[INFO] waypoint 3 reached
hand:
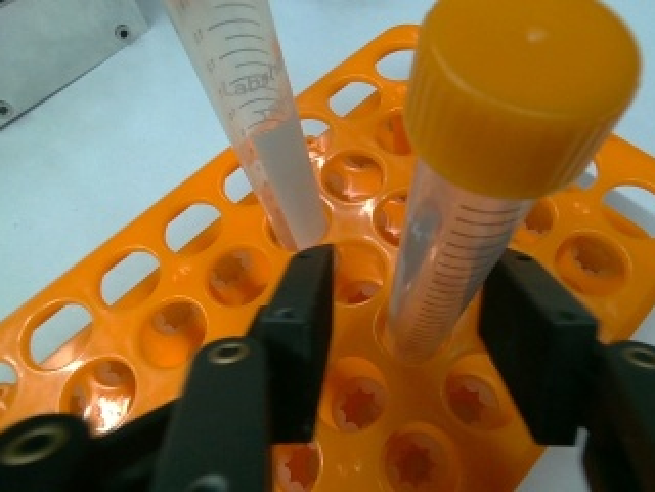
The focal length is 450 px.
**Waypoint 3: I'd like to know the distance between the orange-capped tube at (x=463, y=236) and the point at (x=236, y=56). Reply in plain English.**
Somewhere around 0.050 metres.

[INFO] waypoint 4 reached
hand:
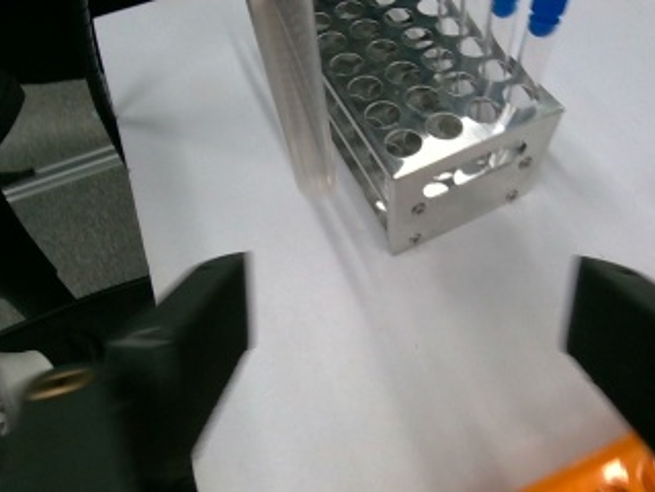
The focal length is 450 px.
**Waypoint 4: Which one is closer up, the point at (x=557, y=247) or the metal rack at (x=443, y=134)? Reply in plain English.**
The metal rack at (x=443, y=134), I think.

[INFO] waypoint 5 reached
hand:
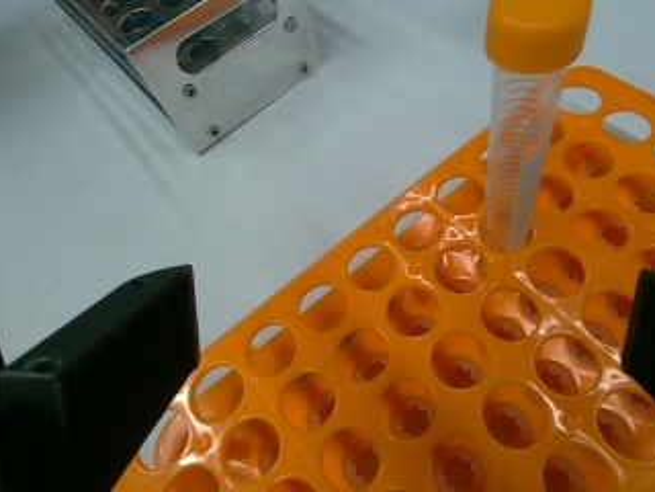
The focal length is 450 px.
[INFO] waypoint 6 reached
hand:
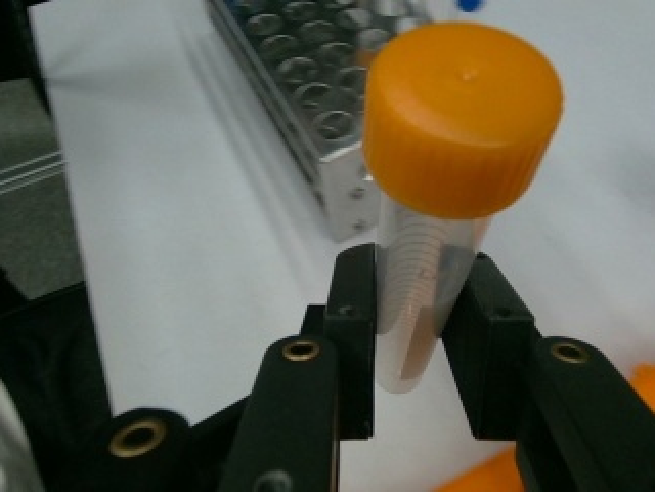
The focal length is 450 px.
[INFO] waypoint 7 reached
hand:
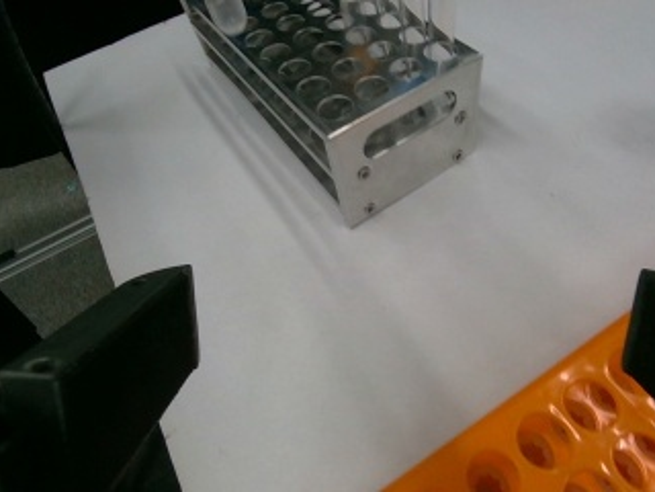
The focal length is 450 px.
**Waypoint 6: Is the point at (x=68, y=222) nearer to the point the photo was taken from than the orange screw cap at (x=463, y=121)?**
no

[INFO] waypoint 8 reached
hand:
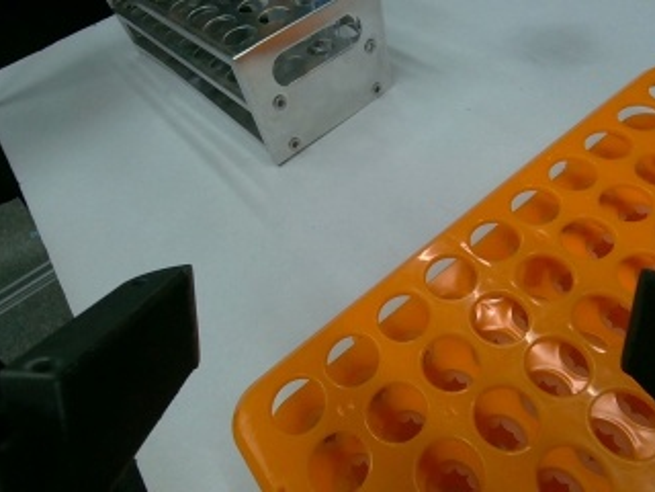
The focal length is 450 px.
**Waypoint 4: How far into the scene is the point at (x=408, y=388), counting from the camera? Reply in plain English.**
Estimated at 0.234 metres.

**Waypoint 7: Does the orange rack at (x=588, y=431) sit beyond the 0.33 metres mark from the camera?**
no

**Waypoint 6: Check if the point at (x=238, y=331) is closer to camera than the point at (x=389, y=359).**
no

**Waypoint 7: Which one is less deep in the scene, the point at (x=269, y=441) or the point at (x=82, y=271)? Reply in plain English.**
the point at (x=269, y=441)

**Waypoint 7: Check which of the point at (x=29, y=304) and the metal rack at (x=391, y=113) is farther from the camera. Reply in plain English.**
The point at (x=29, y=304) is the farther one.

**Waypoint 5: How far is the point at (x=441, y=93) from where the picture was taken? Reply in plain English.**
That's 0.258 metres.

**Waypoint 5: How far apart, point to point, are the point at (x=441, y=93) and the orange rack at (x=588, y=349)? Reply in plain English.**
Estimated: 0.178 metres.

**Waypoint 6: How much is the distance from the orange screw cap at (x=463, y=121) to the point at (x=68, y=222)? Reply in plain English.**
Straight line: 1.292 metres.

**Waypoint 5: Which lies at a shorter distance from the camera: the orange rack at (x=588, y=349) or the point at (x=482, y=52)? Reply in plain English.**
The nearer one is the orange rack at (x=588, y=349).

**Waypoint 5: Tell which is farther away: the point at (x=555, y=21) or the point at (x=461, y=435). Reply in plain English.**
the point at (x=461, y=435)

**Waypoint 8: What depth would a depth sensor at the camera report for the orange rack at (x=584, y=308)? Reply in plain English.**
I'd say 0.137 metres.

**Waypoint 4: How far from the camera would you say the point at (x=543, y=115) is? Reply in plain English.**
The camera is 0.221 metres from the point at (x=543, y=115).

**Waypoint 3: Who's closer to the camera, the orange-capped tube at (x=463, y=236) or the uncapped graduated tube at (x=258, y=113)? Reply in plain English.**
That's the orange-capped tube.

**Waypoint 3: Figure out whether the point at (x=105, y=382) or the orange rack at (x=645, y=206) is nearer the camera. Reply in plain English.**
The point at (x=105, y=382), by the look of it.

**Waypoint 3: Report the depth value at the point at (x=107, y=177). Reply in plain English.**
Maybe 0.212 metres.

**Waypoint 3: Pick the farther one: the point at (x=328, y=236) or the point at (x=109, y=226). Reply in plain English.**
It's the point at (x=109, y=226).

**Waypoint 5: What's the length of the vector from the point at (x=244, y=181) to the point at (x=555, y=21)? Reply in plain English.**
0.200 metres

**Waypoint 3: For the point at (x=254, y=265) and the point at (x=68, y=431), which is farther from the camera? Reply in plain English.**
The point at (x=254, y=265), by depth.

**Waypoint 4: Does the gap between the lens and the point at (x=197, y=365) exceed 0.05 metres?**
yes

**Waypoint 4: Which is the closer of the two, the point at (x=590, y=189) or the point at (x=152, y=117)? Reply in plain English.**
It looks like the point at (x=590, y=189) is nearer.

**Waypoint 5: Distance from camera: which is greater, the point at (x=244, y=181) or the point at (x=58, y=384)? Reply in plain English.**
The point at (x=244, y=181) is further away.

